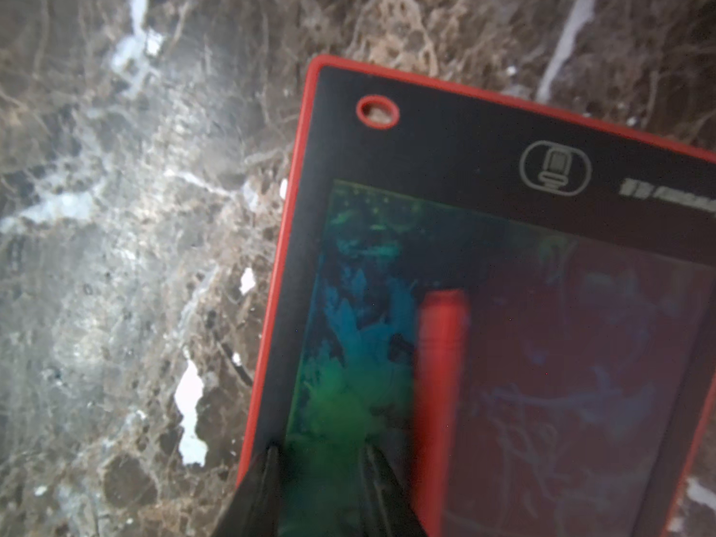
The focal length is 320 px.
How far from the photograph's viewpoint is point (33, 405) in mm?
85

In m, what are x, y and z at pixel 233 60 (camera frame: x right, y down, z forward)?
(-0.035, -0.054, 0.088)

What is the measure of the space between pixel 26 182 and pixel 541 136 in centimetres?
14.7

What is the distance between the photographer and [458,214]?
9.8 centimetres

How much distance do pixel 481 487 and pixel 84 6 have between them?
0.173 m

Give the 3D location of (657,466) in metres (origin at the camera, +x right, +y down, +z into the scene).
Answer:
(0.096, 0.061, 0.118)

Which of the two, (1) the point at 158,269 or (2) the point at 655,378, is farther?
(2) the point at 655,378

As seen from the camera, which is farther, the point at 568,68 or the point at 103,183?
the point at 568,68

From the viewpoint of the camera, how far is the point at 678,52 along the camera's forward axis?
0.363ft

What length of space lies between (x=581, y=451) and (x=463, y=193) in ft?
0.281

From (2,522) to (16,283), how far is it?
0.238 ft

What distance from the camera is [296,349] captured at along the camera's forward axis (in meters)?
0.093

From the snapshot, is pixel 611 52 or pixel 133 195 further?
pixel 611 52

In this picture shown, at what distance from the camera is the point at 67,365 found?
86mm

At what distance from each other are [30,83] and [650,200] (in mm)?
180

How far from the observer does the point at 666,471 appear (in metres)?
0.120

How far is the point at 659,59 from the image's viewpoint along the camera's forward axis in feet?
0.360

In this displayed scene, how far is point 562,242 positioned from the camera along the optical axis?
0.104 meters

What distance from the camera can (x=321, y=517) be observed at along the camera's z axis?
0.097m

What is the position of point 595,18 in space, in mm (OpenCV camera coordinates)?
(66, -66, 105)
